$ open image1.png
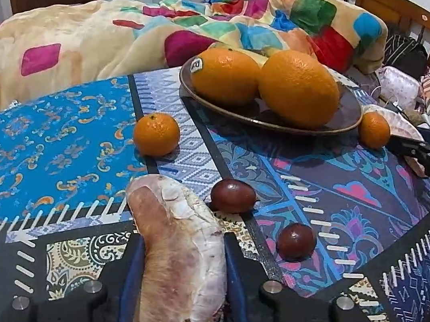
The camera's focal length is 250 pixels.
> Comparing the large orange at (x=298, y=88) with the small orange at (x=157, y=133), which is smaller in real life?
small orange
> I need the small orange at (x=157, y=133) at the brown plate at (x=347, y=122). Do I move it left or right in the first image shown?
right
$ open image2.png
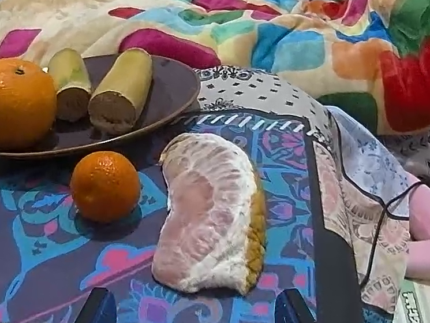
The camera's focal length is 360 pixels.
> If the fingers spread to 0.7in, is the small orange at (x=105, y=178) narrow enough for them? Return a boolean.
false
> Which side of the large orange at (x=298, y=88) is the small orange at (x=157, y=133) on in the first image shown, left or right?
left
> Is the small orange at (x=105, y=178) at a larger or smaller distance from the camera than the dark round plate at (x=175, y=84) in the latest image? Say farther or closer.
closer
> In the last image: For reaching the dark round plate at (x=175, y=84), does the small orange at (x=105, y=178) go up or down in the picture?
up
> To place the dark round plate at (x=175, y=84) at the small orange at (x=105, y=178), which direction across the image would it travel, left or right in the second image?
left
